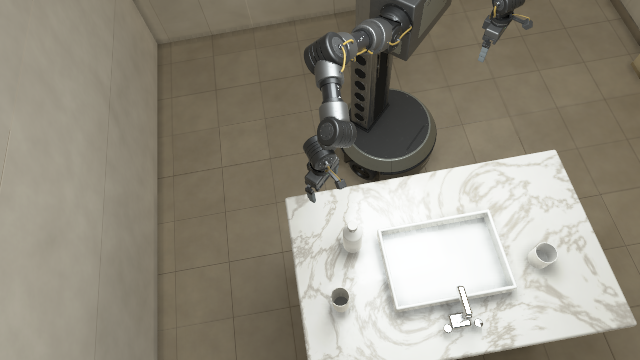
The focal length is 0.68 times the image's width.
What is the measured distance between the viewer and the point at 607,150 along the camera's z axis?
2.57 meters

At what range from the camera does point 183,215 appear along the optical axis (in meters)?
2.57

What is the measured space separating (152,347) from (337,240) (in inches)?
49.27

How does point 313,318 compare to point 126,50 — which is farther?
point 126,50

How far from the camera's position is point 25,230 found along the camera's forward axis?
1.42m

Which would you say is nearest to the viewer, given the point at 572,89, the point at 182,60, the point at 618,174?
the point at 618,174

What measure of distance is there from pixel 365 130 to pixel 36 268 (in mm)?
1642

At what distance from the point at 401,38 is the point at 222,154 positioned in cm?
149.6

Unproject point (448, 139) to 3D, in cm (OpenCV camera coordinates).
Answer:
(78.0, -24.6, 267.0)

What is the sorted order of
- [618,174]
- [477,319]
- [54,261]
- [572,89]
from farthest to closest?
[572,89]
[618,174]
[54,261]
[477,319]

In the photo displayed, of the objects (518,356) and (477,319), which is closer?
(477,319)

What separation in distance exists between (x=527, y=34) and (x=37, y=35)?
284.0cm

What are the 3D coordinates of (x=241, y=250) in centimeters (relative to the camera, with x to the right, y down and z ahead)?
(-43.8, 39.3, 245.2)

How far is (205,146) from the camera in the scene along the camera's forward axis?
2.77 m

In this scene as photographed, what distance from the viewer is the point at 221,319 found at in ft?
7.53

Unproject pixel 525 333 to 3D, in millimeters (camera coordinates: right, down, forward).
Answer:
(658, 492, 1408)

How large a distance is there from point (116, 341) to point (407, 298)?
4.104ft

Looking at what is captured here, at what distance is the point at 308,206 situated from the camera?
5.417 feet

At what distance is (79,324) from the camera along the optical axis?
1.62 meters

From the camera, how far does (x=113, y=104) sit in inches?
88.58

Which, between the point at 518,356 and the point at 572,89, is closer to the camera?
the point at 518,356

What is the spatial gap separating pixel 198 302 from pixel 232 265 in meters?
0.26

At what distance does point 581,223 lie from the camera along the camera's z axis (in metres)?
1.55
